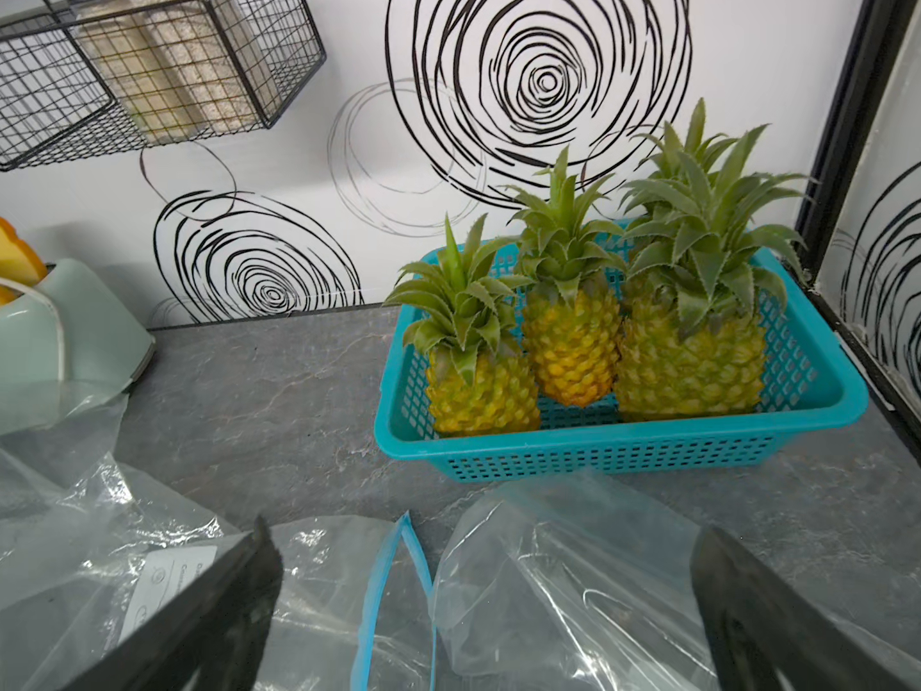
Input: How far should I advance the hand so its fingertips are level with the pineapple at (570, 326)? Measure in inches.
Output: 10.3 inches
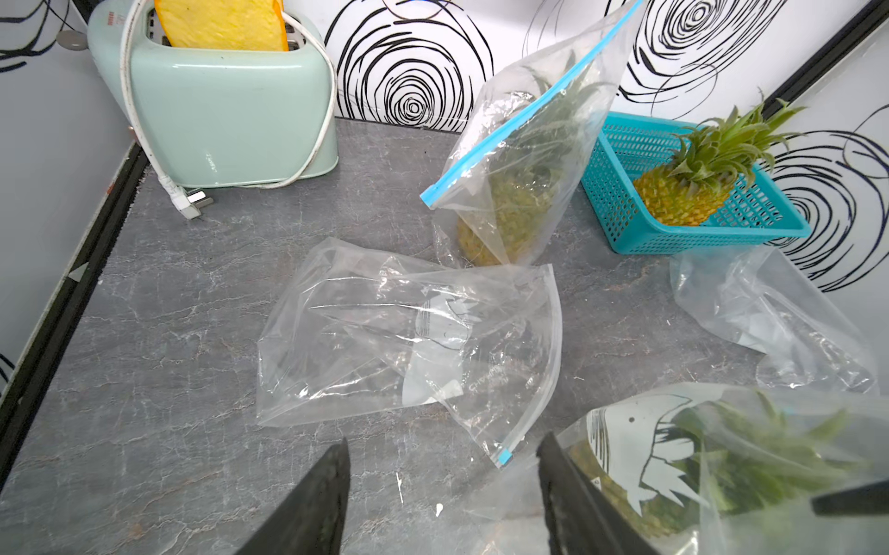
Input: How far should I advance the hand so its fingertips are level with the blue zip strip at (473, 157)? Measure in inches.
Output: 8.0 inches
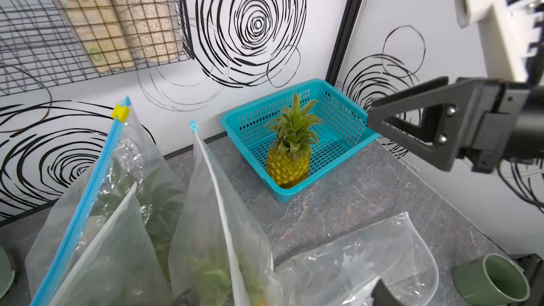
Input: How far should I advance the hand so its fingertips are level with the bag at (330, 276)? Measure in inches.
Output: 9.4 inches
